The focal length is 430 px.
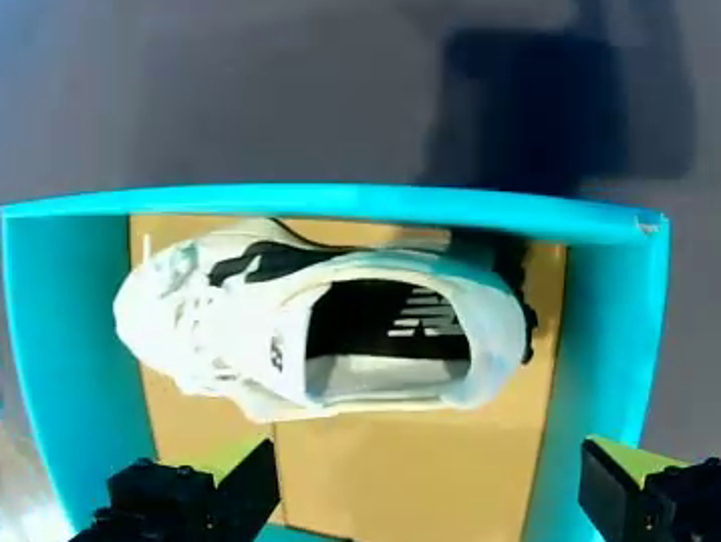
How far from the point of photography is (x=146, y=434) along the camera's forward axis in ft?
1.181

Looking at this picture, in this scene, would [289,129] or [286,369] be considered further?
[289,129]

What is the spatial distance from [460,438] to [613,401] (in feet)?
0.518

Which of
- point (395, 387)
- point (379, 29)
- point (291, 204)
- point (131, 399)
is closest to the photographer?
point (291, 204)

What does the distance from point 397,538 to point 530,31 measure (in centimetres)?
41.2

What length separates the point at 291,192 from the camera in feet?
0.504

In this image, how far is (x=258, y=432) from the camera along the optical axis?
33.2 cm

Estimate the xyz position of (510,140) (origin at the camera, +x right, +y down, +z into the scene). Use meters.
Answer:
(0.097, -0.088, 0.260)

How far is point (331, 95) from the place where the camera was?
0.288 meters

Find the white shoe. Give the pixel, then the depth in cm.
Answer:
(325, 343), 25.1 cm

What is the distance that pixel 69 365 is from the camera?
27.5cm

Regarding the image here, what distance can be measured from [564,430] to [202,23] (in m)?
0.419

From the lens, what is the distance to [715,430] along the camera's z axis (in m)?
0.237

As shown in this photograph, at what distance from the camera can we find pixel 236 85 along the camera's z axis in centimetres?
30.7

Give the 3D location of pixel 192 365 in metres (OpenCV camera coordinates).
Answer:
(-0.097, 0.052, 0.226)

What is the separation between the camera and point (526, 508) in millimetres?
281

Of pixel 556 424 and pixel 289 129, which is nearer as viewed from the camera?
pixel 556 424

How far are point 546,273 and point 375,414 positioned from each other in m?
0.159
